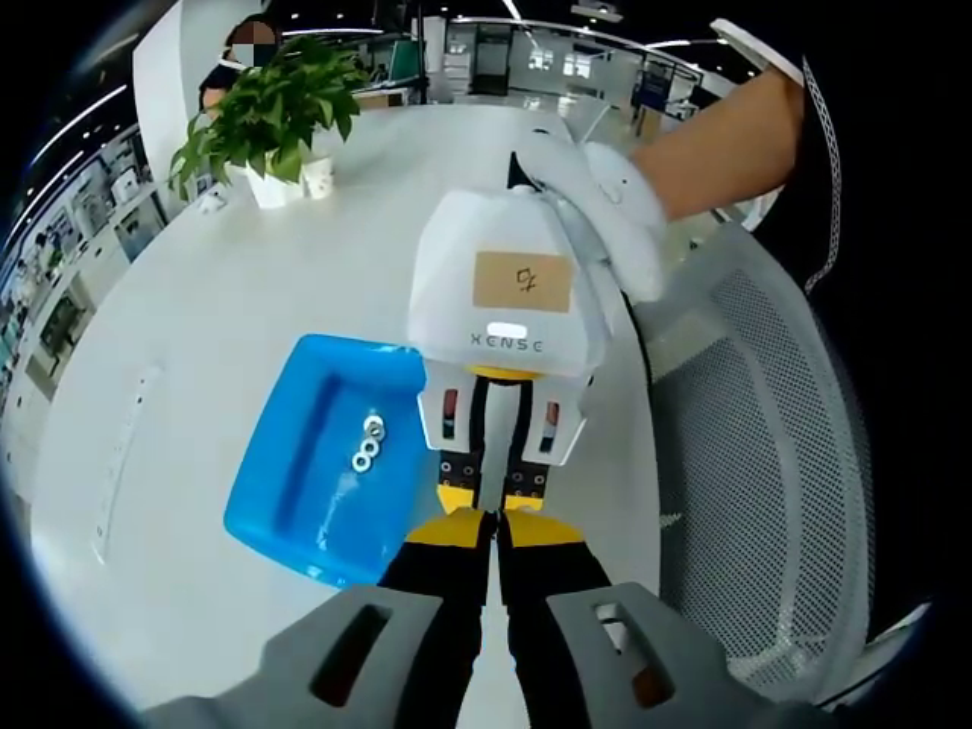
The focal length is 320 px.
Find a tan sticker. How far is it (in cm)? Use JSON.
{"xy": [532, 281], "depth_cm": 7.9}
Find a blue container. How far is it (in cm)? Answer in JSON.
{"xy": [331, 523], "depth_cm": 19.1}
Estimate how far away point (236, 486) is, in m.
0.150
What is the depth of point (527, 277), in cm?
7.9
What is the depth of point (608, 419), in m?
0.261
